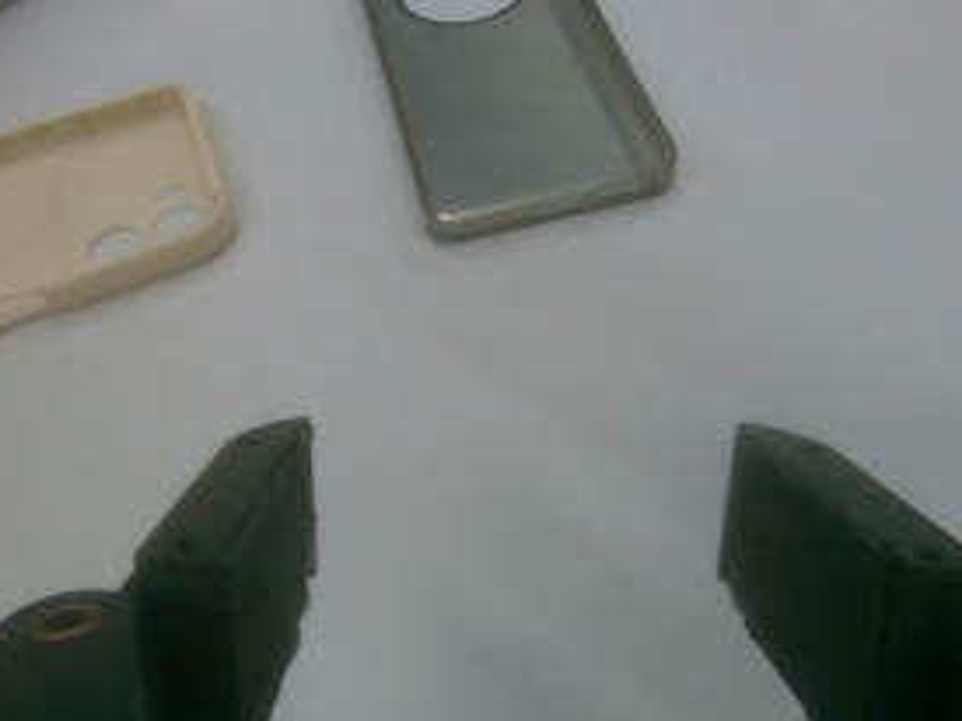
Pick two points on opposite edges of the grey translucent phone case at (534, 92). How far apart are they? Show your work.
Physical size ≈ 8.0 cm
Endpoints: (399, 123), (631, 70)
Apparent size = sqrt((631 - 399)^2 + (123 - 70)^2) = 238 px
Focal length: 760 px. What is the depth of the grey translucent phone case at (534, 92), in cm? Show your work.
Distance from the camera = focal length * physical size / apparent size = 760 * 8.0 / 238 = 25.5 cm
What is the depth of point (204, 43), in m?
0.289
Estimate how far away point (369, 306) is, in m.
0.217
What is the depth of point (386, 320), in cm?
21.4
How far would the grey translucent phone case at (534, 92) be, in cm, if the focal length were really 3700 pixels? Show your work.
Distance from the camera = focal length * physical size / apparent size = 3700 * 8.0 / 238 = 124.4 cm
